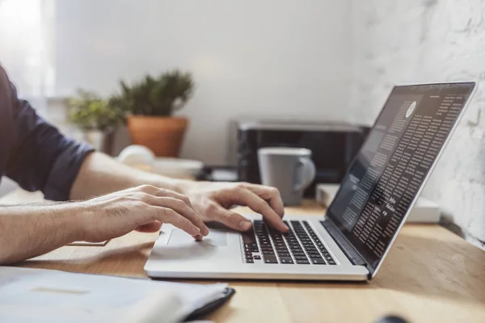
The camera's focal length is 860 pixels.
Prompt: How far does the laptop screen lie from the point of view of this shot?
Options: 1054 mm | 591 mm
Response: 1054 mm

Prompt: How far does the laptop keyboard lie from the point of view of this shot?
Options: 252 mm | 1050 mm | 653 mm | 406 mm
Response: 1050 mm

